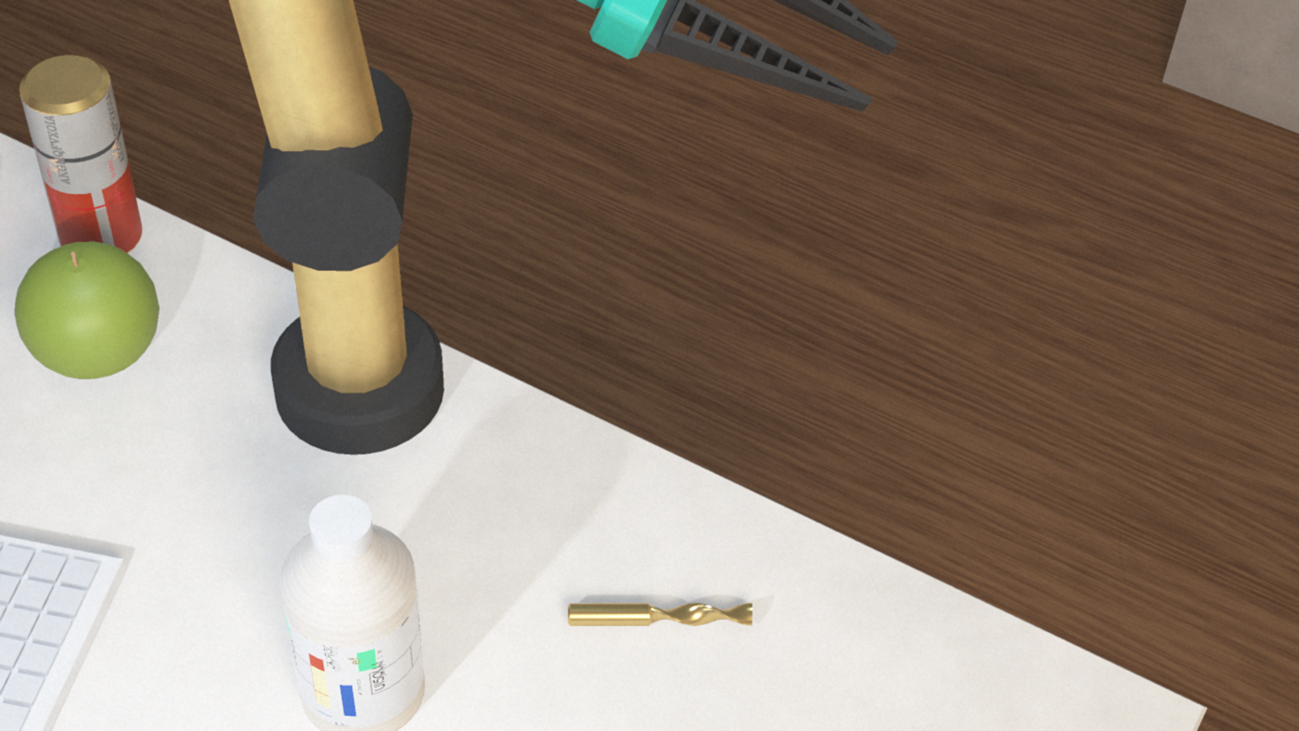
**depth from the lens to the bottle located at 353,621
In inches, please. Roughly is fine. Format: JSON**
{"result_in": 38}

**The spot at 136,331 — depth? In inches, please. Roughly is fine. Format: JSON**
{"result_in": 46}

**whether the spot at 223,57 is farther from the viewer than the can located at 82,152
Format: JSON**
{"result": true}

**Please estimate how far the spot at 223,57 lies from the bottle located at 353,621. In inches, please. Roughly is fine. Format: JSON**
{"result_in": 72}

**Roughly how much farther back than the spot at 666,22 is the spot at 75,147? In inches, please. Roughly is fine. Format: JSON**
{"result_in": 7}

